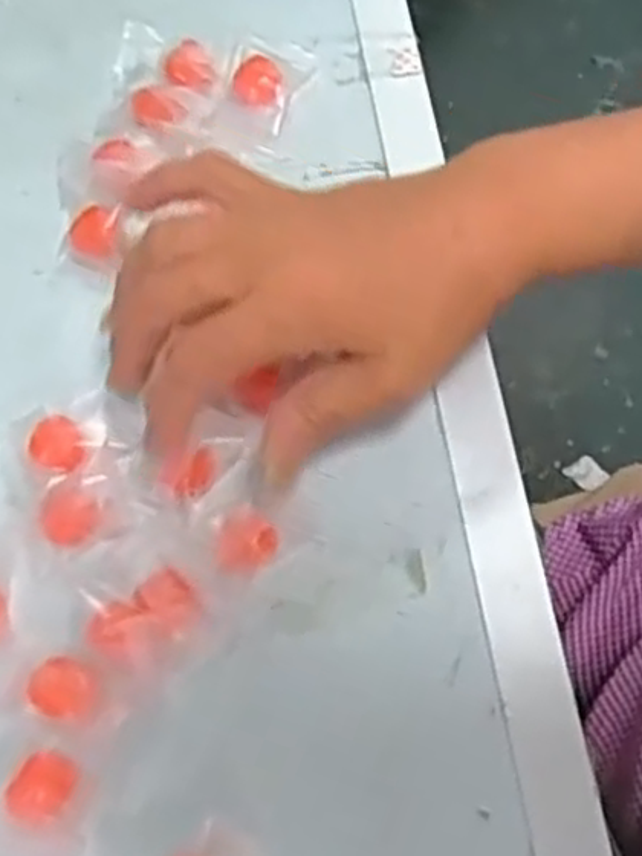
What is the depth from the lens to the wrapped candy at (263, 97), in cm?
43.3
